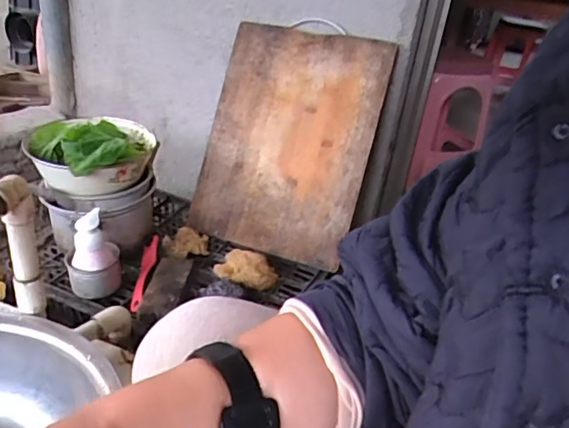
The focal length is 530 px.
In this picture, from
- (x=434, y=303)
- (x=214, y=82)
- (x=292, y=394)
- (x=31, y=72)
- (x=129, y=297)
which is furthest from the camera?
(x=31, y=72)

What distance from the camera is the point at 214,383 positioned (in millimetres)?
293

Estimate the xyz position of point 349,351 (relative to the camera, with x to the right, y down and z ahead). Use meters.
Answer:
(0.040, 0.085, 0.329)

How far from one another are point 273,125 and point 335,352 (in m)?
0.650

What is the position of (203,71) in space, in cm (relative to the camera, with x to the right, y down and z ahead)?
(-16.2, -28.4, 106.1)

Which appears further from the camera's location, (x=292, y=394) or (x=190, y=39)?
(x=190, y=39)

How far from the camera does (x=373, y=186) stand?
972 mm

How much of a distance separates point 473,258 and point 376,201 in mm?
817

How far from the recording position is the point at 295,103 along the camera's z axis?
3.021ft

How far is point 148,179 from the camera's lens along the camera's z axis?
0.866 metres

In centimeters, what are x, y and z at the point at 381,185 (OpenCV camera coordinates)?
(18.6, -5.5, 101.3)

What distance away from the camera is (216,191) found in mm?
954

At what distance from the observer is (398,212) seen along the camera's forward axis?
0.318m

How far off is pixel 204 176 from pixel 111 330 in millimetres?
356

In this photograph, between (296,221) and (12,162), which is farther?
(12,162)

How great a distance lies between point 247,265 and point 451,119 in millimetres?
1413

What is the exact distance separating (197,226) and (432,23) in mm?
542

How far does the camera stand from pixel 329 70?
0.890 metres

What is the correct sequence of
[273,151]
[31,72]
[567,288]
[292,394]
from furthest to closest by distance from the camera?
1. [31,72]
2. [273,151]
3. [292,394]
4. [567,288]

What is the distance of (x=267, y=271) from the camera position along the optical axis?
2.747 ft

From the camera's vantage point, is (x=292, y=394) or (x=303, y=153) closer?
(x=292, y=394)

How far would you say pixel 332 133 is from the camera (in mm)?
890

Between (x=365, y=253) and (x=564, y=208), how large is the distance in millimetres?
184
